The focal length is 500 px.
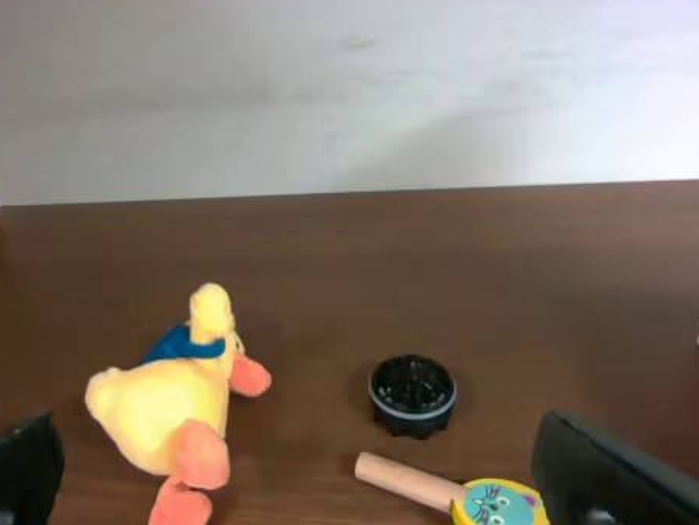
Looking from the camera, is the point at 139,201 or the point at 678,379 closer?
the point at 678,379

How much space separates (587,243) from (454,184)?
177 mm

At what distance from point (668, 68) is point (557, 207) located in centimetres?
17.6

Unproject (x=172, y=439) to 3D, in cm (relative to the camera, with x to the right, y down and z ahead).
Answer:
(-9.4, 9.3, 25.6)

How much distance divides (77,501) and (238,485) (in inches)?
3.68

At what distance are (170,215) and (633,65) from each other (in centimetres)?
53.8

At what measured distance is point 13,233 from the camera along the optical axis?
591mm

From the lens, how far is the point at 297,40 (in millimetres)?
543

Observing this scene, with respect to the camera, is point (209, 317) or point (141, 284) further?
point (141, 284)

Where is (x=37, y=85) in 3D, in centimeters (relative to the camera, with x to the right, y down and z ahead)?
(-38.6, -21.9, 58.3)

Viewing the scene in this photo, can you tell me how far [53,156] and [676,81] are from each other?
28.97 inches

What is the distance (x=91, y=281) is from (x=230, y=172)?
8.81 inches

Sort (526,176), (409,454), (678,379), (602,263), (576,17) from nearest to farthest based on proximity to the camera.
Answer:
(409,454) → (678,379) → (602,263) → (576,17) → (526,176)

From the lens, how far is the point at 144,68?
56.6 cm

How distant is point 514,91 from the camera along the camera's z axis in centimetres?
56.1

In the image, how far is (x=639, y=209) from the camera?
542 mm

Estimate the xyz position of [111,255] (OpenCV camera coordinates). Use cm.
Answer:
(-26.0, -0.8, 52.4)

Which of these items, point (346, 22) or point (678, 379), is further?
point (346, 22)

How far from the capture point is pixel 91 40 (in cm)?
55.4

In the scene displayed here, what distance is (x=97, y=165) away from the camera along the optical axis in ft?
2.067

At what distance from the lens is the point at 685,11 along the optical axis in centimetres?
51.7

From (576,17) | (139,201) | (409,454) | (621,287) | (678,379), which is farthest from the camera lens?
(139,201)

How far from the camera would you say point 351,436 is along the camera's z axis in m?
0.308
